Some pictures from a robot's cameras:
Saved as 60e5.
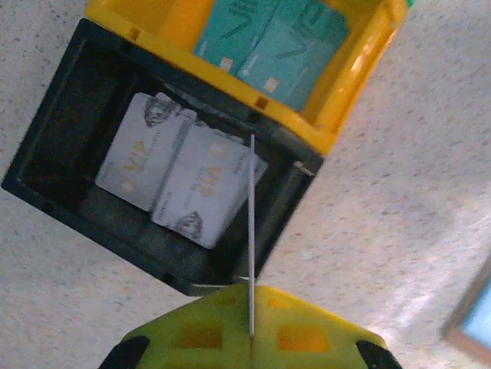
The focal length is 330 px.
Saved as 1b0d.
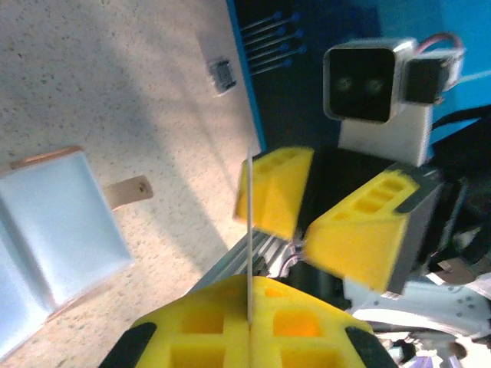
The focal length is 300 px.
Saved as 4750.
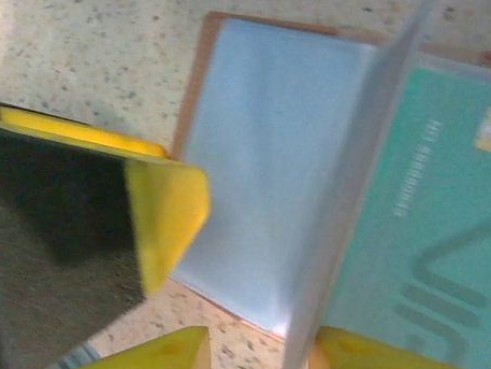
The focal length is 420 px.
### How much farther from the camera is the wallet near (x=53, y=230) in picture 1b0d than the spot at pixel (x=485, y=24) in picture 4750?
88 mm

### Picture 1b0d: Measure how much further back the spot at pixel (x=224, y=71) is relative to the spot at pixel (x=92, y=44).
approx. 268 mm

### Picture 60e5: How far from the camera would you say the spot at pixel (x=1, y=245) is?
approx. 296 mm

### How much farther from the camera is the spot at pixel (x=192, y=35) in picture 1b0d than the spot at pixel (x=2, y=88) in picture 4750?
214 mm

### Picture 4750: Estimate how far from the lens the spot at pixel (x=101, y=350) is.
approx. 200 mm

